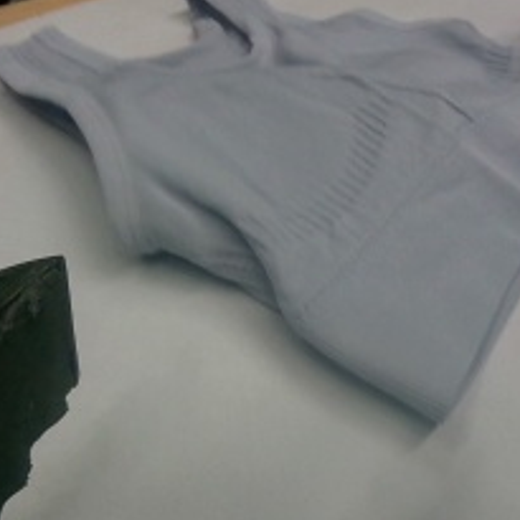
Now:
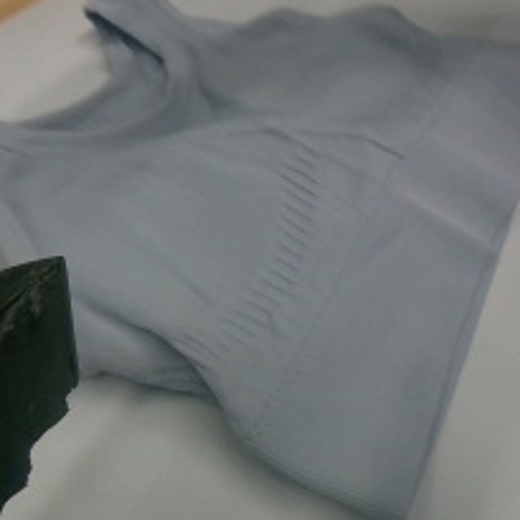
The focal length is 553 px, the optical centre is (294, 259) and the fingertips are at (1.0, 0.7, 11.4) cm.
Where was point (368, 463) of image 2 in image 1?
[413, 362]
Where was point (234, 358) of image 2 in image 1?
[292, 248]
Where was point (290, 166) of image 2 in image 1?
[364, 109]
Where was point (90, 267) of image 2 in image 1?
[169, 156]
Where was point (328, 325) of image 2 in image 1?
[385, 244]
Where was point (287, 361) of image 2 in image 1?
[343, 262]
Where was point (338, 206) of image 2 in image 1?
[406, 148]
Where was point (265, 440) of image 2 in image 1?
[313, 321]
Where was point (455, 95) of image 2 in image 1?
out of view
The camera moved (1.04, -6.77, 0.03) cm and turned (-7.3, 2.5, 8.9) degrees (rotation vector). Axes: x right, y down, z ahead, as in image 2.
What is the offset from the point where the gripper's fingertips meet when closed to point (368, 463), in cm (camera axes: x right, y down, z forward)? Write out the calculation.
Match in image 1: (413, 362)
Lens distortion: small
With the camera's turn undone = (413, 362) rotated by (7.3, -2.5, -8.9) degrees = (395, 273)
Disparity in y = 273 - 463 = -190 px
Pixels from centre = 273 - 259 = 14 px
Depth = (focal length × move down - pixels from centre × move ahead) / disparity = (553 × (-6.77) - 14 × 0.03) / (-190) = (-3743.81 - 0.42) / (-190) = -3744.23 / (-190) = 19.7 cm
Right of the camera = (x - centre x) × depth / focal length = (368 - 294) × 19.7 / 553 = 2.6 cm
Down from the camera = (y - centre y) × depth / focal length = (463 - 259) × 19.7 / 553 = 7.3 cm
From the fingertips = (right, down, depth) - fingertips = (2.6, 7.3, 19.7) - (1.0, 0.7, 11.4) = (1.6, 6.6, 8.3) cm
Would the fingertips close on that exact spot? no
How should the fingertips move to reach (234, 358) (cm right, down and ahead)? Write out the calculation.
Match in image 1: (292, 248)
Lens distortion: small
With the camera's turn undone = (292, 248) rotated by (7.3, -2.5, -8.9) degrees = (261, 180)
Disparity in y = 180 - 358 = -178 px
Pixels from centre = 180 - 259 = -79 px
Depth = (focal length × move down - pixels from centre × move ahead) / disparity = (553 × (-6.77) - (-79) × 0.03) / (-178) = (-3743.81 - (-2.37)) / (-178) = -3741.44 / (-178) = 21.0 cm
Right of the camera = (x - centre x) × depth / focal length = (234 - 294) × 21.0 / 553 = -2.3 cm
Down from the camera = (y - centre y) × depth / focal length = (358 - 259) × 21.0 / 553 = 3.8 cm
From the fingertips = (right, down, depth) - fingertips = (-2.3, 3.8, 21.0) - (1.0, 0.7, 11.4) = (-3.3, 3.1, 9.6) cm
Would the fingertips close on that exact spot? no
